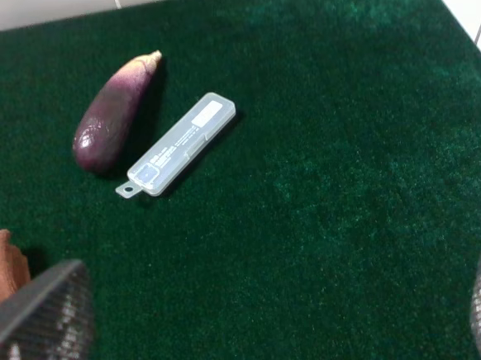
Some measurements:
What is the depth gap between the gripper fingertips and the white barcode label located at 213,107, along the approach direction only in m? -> 0.386
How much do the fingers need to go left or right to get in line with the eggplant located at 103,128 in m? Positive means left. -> 0.150
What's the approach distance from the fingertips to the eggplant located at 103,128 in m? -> 0.342
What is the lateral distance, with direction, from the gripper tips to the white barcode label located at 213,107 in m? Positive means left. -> 0.053
